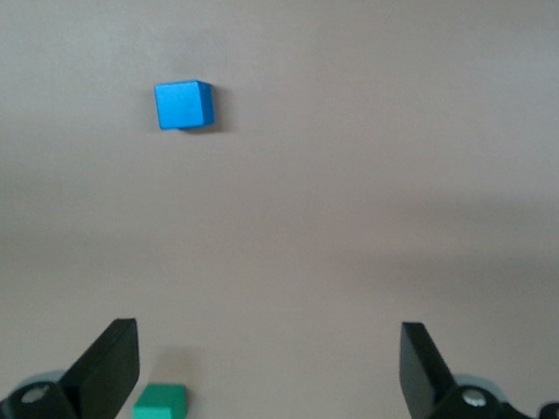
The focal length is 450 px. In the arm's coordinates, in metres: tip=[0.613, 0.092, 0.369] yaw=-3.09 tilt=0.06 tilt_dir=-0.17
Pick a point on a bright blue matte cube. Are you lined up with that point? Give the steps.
Bright blue matte cube: at (183, 102)
Going straight down, the gripper lands at: (308, 188)
Gap right in the picture ≈ -0.130 m
Gap up in the picture ≈ 0.102 m
Picture right, in the arm's axes = (cos(yaw), sin(yaw)) = (cos(-3.09), sin(-3.09)) = (-0.999, -0.052)
Picture up, in the arm's axes = (-sin(yaw), cos(yaw)) = (0.052, -0.999)
Move = gap right × picture right + gap up × picture up = -0.130 × (-0.999, -0.052) + 0.102 × (0.052, -0.999) = (0.135, -0.095) m
Target = tip + move = (0.613, 0.092) + (0.135, -0.095) = (0.748, -0.003) m
Distance to move = √(0.135² + (-0.095)²) = 0.165 m
Lined up (within 0.02 m)? 0.165 ≥ 0.02, so no
